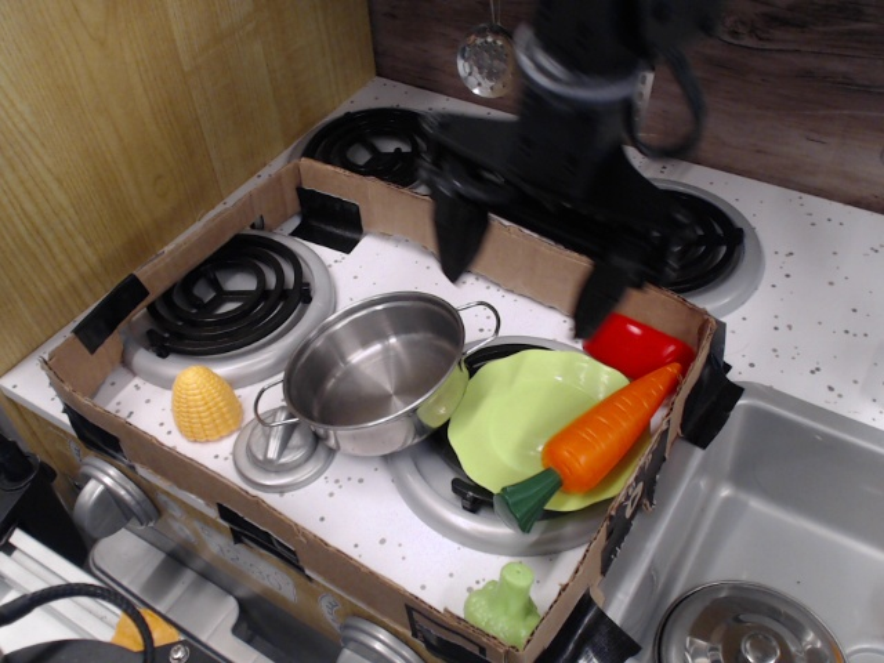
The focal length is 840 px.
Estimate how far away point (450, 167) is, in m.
0.308
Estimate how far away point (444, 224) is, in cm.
31.8
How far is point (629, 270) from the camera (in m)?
0.288
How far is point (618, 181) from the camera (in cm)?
29.1
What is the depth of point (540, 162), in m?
0.277
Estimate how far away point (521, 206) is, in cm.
30.5
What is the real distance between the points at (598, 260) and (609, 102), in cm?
6.3
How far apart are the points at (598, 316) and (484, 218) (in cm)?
6.4
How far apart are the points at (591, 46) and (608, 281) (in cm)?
8.8
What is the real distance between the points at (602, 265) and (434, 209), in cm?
6.7
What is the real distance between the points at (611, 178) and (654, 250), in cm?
3.0
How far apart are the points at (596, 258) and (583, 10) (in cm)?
9.2
